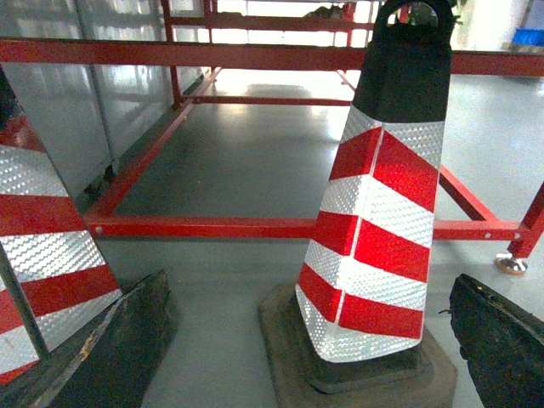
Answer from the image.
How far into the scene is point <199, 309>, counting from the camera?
~825 millimetres.

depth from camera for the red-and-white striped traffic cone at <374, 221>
~496 millimetres.

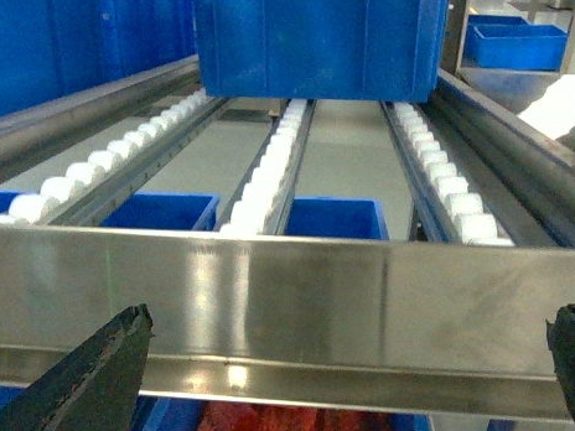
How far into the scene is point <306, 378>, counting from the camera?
~263 millimetres.

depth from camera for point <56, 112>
~499 millimetres.

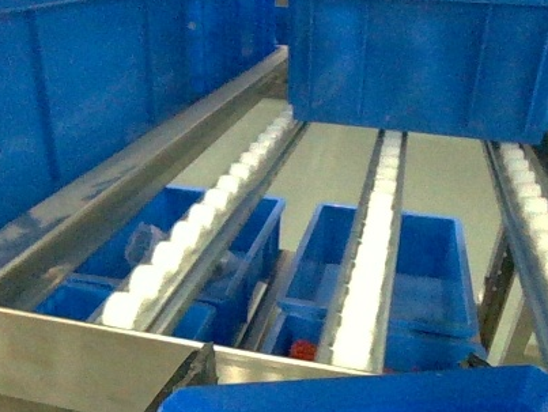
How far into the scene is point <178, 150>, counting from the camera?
~597 millimetres.

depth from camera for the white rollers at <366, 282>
~382 millimetres.

